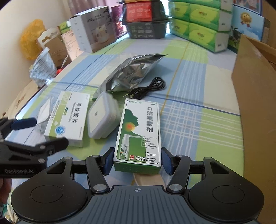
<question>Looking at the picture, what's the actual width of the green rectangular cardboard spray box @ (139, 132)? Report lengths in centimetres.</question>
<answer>4.8 cm or so.</answer>
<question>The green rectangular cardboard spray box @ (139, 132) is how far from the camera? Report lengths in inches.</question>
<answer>I'd estimate 5.7 in.</answer>
